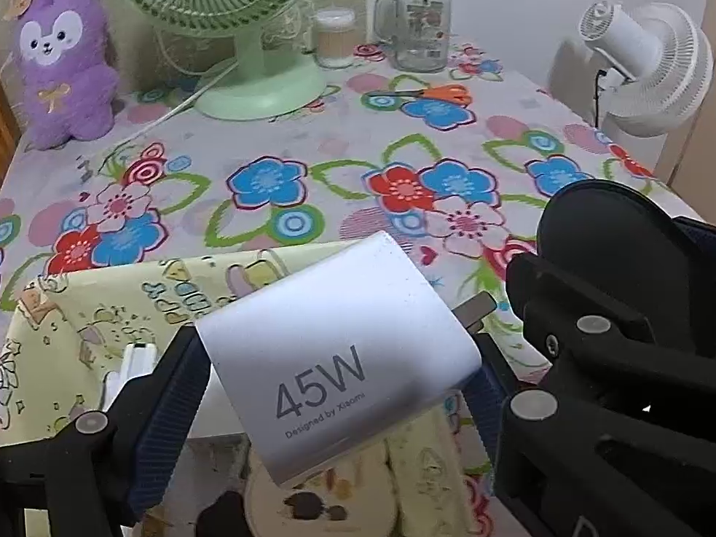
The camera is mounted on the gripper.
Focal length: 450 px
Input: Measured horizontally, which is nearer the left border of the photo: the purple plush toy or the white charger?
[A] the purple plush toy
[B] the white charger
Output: [A] the purple plush toy
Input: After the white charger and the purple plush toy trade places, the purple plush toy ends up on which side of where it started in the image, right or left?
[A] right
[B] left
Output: [A] right
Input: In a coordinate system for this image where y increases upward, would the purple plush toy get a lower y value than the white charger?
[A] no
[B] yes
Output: [A] no
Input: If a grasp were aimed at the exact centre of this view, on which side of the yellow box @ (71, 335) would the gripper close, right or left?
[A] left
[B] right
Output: [B] right
